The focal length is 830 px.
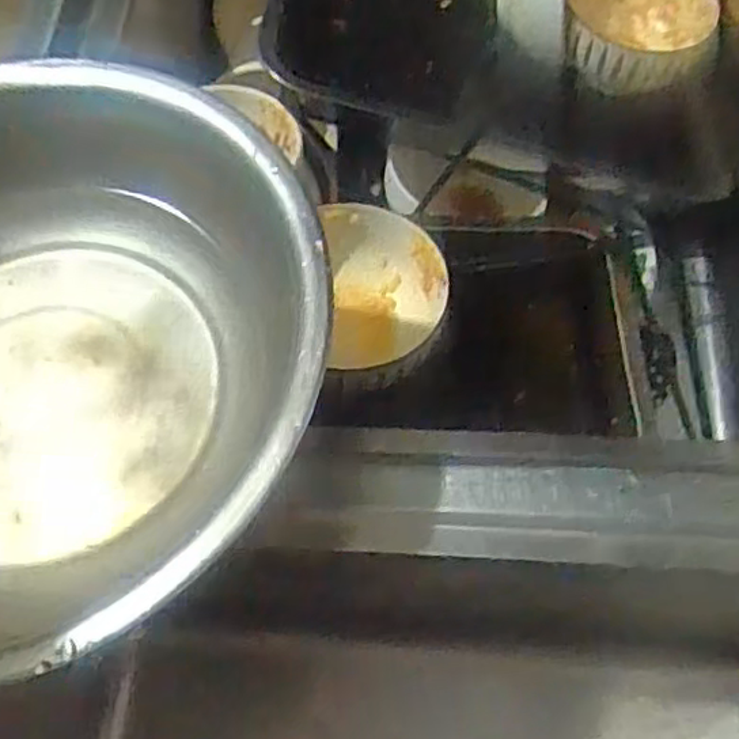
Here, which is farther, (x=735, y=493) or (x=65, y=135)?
(x=65, y=135)

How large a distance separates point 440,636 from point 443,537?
0.177 m

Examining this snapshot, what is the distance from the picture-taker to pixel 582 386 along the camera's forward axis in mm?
551

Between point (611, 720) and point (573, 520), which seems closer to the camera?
point (573, 520)

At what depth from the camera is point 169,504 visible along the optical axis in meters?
0.360

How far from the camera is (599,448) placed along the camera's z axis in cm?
37.1

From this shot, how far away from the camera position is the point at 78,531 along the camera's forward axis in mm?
356

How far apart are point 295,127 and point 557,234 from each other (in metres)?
0.189

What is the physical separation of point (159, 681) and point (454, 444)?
10.26 inches

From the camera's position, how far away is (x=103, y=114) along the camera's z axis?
396 millimetres

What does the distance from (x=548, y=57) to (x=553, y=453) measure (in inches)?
16.27

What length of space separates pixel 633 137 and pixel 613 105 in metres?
0.034

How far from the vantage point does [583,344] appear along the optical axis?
556 mm

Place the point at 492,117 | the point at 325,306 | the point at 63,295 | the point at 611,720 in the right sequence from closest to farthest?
the point at 325,306, the point at 63,295, the point at 611,720, the point at 492,117

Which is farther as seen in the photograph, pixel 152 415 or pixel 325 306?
pixel 152 415

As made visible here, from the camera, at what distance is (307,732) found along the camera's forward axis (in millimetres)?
501

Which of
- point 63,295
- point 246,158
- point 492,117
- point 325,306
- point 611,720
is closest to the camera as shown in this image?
point 325,306

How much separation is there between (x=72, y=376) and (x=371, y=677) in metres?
0.260

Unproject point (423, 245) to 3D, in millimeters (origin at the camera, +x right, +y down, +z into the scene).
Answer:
(33, -77, 523)

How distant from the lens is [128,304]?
41.2 centimetres

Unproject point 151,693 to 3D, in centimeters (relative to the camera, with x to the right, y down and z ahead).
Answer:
(-13.3, 19.8, 49.9)

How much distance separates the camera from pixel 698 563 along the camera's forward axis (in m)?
0.346

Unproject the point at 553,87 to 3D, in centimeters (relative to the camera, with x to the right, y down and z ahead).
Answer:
(15.0, -22.9, 68.9)
